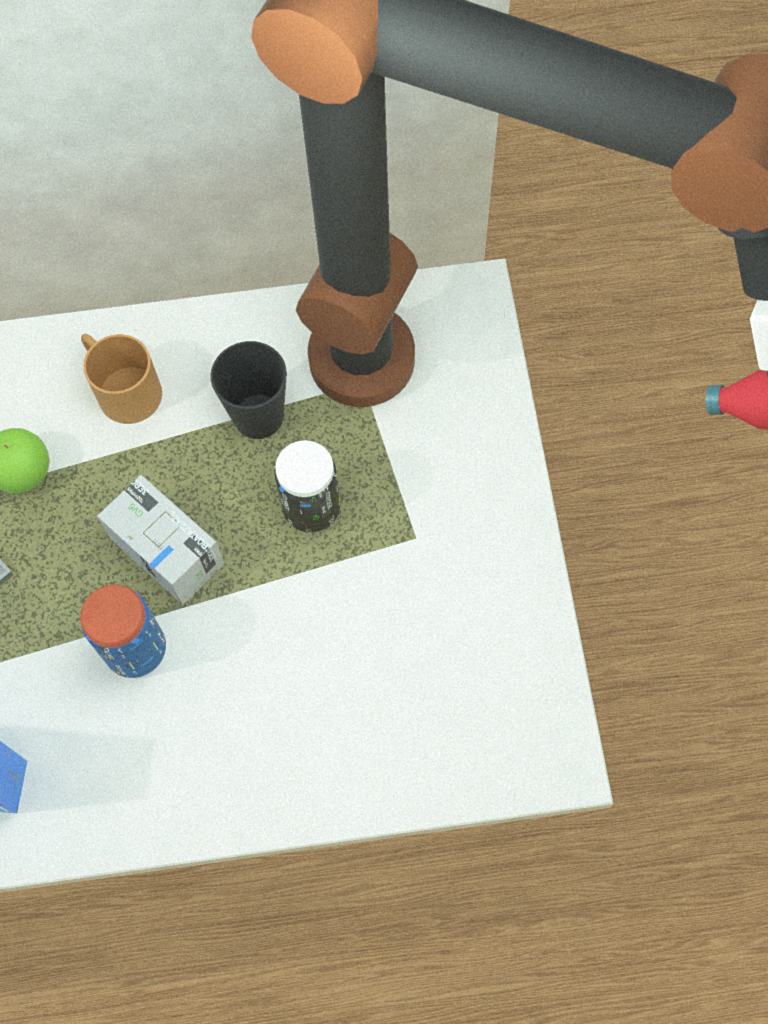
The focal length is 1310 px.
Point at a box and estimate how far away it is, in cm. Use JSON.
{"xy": [161, 539], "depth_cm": 148.9}
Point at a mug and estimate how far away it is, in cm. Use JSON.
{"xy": [120, 373], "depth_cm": 165.1}
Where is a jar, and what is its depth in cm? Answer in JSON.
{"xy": [123, 631], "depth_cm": 139.0}
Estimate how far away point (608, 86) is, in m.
1.082
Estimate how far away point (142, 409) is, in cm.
160.6
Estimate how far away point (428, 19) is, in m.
1.063
